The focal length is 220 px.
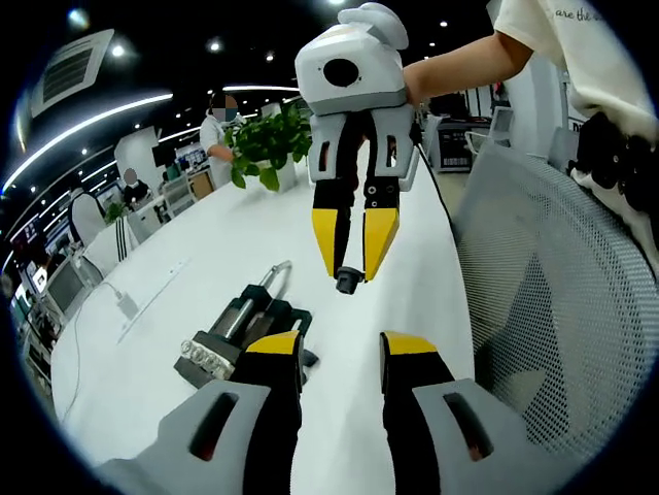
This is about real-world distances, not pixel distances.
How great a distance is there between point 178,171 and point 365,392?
423.3 centimetres

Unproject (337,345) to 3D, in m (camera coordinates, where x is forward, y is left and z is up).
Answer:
(0.214, 0.000, -0.113)

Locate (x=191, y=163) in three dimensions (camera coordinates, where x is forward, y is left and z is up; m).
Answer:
(4.338, 3.672, 1.921)

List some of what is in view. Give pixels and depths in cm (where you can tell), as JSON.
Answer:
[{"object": "potted plant", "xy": [268, 144], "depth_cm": 63.9}, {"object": "grey mesh chair", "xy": [556, 298]}, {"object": "vise", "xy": [243, 329], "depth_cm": 21.9}]

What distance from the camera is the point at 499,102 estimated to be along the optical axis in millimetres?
1402

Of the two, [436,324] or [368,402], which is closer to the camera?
[368,402]

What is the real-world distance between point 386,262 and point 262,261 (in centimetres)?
22.5

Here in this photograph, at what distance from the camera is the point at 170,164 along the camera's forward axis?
9.721 feet

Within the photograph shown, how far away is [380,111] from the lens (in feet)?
0.473

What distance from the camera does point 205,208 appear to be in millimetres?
866

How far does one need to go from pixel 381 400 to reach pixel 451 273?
187 millimetres

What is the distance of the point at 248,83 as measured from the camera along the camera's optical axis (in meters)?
3.855

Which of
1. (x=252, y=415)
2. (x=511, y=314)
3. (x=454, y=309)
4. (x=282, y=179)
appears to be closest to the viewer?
(x=252, y=415)

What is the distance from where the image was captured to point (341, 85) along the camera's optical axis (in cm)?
12.0

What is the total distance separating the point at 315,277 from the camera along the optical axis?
1.043 feet

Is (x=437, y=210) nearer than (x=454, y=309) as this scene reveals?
No

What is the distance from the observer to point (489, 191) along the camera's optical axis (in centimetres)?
26.4

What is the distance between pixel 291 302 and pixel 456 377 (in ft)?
0.727
